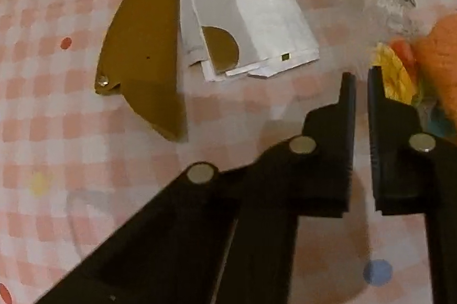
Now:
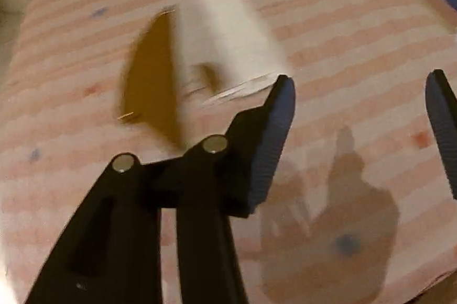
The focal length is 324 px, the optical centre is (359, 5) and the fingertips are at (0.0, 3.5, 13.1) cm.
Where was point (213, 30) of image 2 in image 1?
out of view
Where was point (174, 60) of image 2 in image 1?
[180, 18]
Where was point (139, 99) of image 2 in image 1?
[125, 63]
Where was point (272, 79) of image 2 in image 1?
[301, 58]
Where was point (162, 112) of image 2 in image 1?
[154, 83]
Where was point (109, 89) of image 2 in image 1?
[89, 45]
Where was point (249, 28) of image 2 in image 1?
out of view
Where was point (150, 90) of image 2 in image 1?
[141, 53]
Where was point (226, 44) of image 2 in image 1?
[247, 6]
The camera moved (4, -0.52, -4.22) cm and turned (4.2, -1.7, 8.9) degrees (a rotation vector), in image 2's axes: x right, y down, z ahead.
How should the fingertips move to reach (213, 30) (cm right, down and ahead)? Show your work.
Same point in image 1: out of view, so can't triangulate
Depth ≈ 24.7 cm
Right of the camera ≈ -12.1 cm
Down from the camera ≈ 2.0 cm
From the fingertips = (right, down, depth) − fingertips = (-12.1, 2.0, 24.7) − (0.0, 3.5, 13.1) = (-12.1, -1.5, 11.6) cm
Is that point where the fingertips would close? no
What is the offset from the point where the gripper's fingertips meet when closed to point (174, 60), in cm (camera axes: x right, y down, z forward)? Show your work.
Same point in image 1: (180, 18)
Lens distortion: too large to triangulate
Depth ≈ 22.3 cm
Right of the camera ≈ -14.7 cm
Down from the camera ≈ 4.3 cm
From the fingertips = (right, down, depth) − fingertips = (-14.7, 4.3, 22.3) − (0.0, 3.5, 13.1) = (-14.7, 0.8, 9.2) cm
Is that point where the fingertips would close? no
